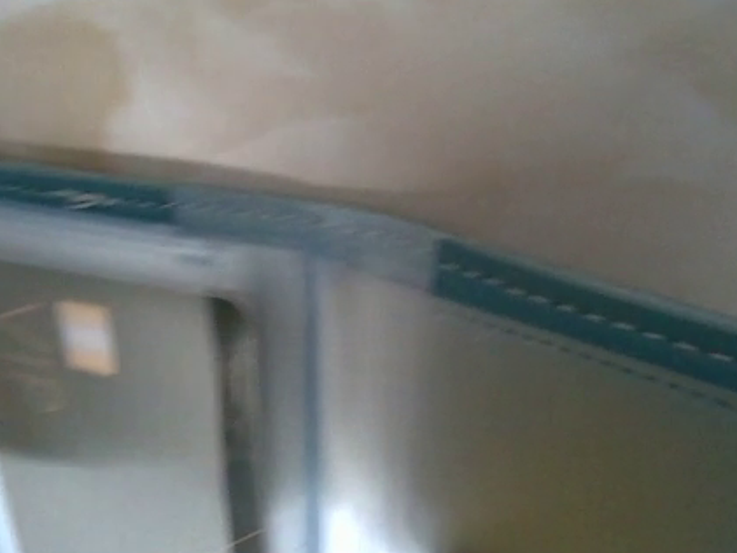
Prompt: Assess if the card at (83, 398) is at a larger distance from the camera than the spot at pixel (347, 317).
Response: yes

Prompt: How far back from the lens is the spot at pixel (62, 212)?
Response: 10.2 centimetres.

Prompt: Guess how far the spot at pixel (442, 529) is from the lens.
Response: Looks like 8.9 centimetres.

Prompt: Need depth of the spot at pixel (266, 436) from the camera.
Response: Close to 9.8 centimetres.

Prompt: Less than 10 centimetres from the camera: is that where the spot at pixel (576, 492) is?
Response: yes

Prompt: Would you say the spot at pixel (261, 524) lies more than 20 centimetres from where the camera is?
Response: no

